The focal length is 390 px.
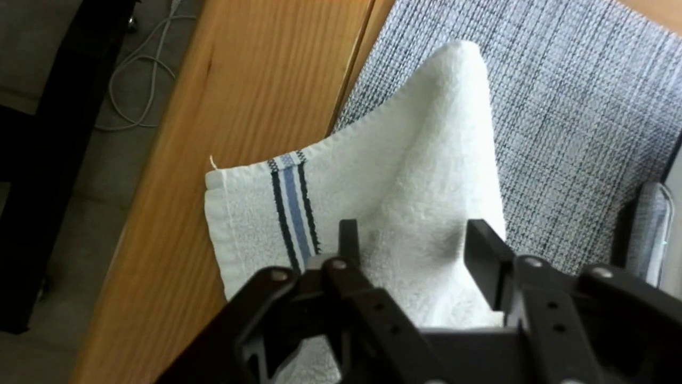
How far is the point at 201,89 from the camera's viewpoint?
204mm

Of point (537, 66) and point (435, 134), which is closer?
point (435, 134)

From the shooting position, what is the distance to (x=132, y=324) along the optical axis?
202 mm

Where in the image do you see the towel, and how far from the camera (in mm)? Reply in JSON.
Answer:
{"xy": [427, 165], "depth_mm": 168}

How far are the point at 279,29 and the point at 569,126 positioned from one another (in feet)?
0.56

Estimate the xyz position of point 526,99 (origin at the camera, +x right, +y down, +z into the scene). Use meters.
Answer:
(0.103, -0.054, 0.221)

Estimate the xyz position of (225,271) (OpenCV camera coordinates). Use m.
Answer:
(-0.062, 0.040, 0.204)

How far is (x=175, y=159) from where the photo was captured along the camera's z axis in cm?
20.3

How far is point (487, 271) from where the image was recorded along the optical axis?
14.4cm

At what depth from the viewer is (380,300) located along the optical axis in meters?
0.10

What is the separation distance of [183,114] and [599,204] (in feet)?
0.78

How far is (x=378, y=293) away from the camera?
10.2 cm

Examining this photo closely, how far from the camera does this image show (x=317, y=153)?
21.0 cm

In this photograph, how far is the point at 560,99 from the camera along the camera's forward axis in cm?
22.3

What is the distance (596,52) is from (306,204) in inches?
7.38

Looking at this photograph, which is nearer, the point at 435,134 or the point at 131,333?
the point at 435,134

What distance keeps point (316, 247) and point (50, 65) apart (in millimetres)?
883

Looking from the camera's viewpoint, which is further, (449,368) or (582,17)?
(582,17)
